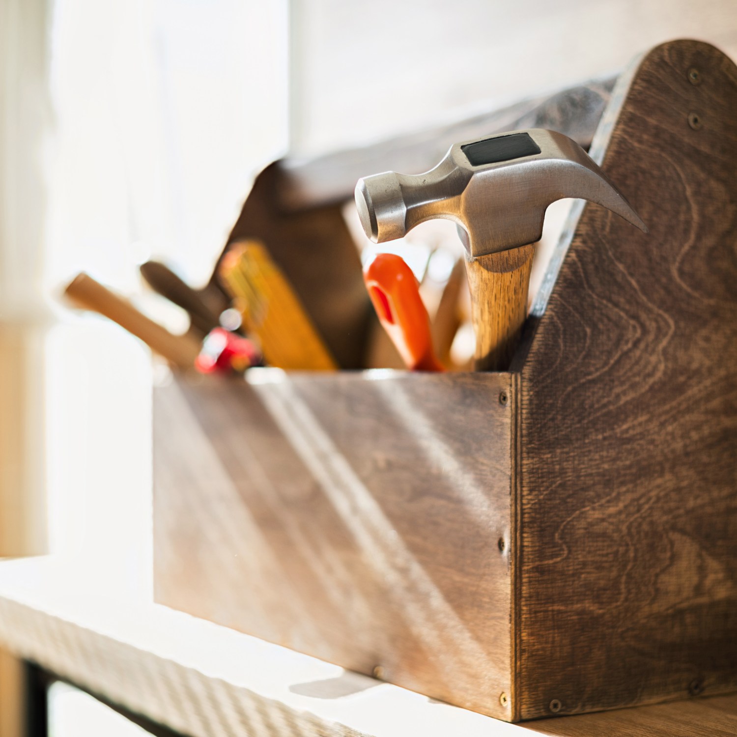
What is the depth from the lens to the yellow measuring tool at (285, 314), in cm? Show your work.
Opposite edges: (233, 243), (307, 370)
True span parallel to the image plane ≈ 12.7 cm
Apparent span = √((307 − 233)² + (370 − 243)²) = 147 px
Focal length ≈ 780 px
Distance from the camera = focal length × true span ÷ apparent span = 780 × 12.7 ÷ 147 = 67.4 cm
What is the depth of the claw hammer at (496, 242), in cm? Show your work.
Opposite edges: (363, 227), (646, 227)
True span parallel to the image plane ≈ 14.1 cm
Apparent span = 646 − 363 = 283 px
Distance from the camera = focal length × true span ÷ apparent span = 780 × 14.1 ÷ 283 = 38.9 cm
